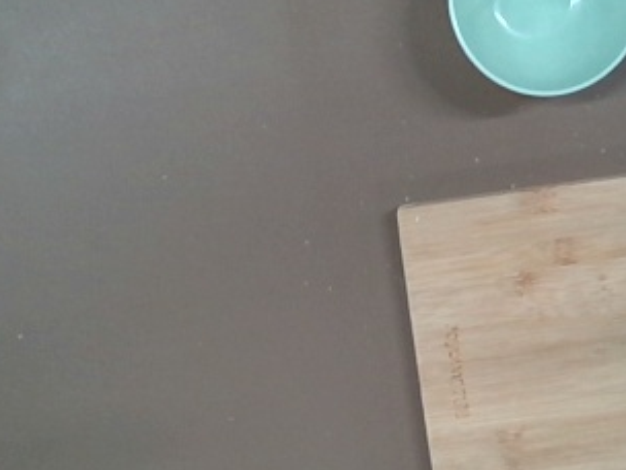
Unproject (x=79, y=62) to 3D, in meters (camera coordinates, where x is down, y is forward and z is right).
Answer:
(-0.115, 0.555, -0.155)

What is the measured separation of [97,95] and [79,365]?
193 mm

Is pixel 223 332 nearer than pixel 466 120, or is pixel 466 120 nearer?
pixel 466 120

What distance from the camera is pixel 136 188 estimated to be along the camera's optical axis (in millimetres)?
566

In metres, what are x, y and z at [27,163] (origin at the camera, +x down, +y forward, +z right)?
(-0.049, 0.571, -0.193)

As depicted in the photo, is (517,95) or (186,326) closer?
(517,95)

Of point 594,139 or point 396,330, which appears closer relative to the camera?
point 594,139

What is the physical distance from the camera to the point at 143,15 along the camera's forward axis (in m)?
0.545

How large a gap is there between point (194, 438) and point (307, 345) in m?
0.110

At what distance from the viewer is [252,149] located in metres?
0.554

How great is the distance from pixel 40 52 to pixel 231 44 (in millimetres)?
128

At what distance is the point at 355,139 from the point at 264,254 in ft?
0.336

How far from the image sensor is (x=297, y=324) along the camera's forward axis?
1.877ft

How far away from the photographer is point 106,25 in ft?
1.801

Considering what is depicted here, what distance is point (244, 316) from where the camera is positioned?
0.575 meters

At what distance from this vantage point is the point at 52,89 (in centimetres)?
56.0

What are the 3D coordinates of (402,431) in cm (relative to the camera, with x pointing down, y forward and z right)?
(14.4, 57.9, 6.6)

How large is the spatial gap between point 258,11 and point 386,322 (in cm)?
23.0

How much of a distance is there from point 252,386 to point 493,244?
7.93 inches

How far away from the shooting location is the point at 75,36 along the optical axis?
1.811 feet

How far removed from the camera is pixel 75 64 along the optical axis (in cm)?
55.5
